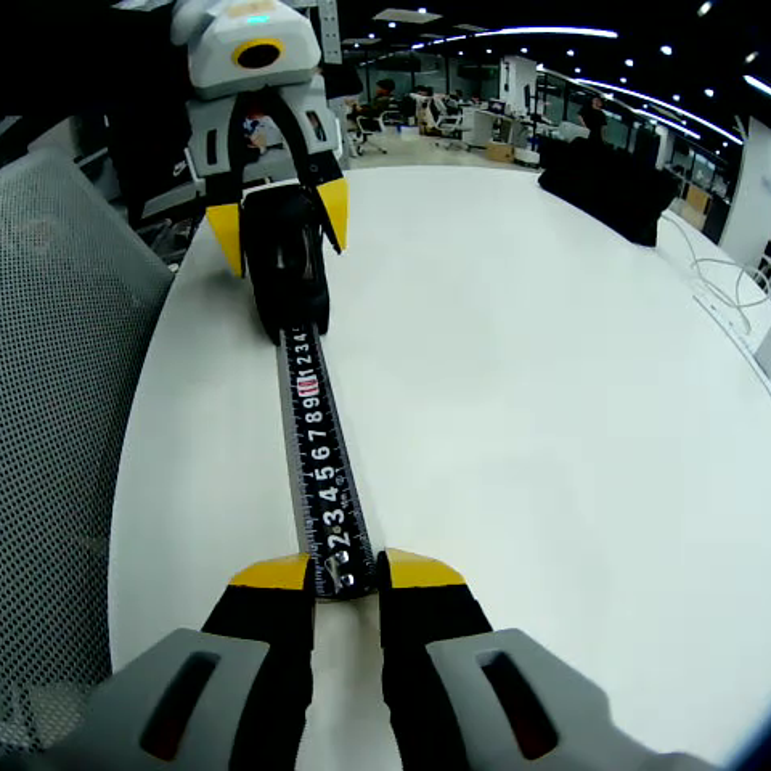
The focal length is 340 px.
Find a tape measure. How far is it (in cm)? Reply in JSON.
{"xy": [336, 542], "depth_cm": 12.3}
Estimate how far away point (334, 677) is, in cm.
9.5
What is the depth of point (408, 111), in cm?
374.6
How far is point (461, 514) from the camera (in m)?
0.133
